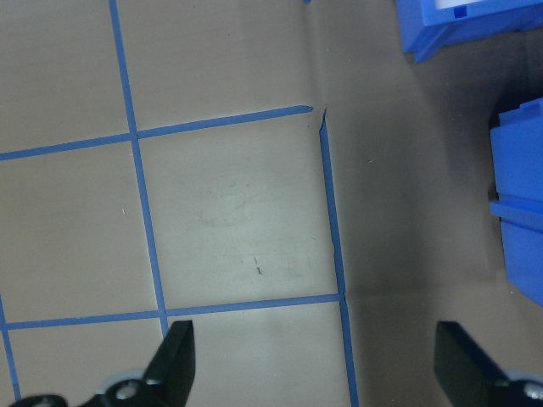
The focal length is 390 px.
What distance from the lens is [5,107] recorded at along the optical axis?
52.0 cm

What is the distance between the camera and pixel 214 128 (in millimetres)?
488

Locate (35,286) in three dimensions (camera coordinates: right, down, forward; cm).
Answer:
(-33.2, 11.4, 54.3)

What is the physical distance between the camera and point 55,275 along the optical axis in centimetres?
53.7

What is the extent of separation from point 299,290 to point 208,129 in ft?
0.763

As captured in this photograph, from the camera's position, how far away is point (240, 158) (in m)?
0.488

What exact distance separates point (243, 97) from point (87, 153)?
21.8 cm

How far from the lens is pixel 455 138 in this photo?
1.490ft

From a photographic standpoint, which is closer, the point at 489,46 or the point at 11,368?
the point at 489,46

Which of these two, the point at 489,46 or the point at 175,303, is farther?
the point at 175,303

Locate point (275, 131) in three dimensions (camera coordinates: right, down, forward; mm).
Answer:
(0, -89, 479)

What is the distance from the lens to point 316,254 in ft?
1.604

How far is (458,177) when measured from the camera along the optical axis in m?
0.458

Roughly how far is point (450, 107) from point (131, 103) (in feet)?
1.271

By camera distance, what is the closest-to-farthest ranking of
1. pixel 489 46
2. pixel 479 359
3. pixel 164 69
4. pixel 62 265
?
pixel 479 359, pixel 489 46, pixel 164 69, pixel 62 265

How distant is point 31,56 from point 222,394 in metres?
0.511

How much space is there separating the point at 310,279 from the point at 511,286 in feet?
0.773

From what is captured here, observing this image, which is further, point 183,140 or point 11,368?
point 11,368

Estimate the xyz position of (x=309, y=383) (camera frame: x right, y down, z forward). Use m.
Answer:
(0.044, 0.233, 0.508)

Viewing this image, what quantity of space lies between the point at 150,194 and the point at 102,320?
0.190 meters

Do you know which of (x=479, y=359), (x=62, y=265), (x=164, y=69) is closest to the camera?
(x=479, y=359)

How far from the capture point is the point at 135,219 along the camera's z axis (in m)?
0.514

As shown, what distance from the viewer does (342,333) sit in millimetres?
495
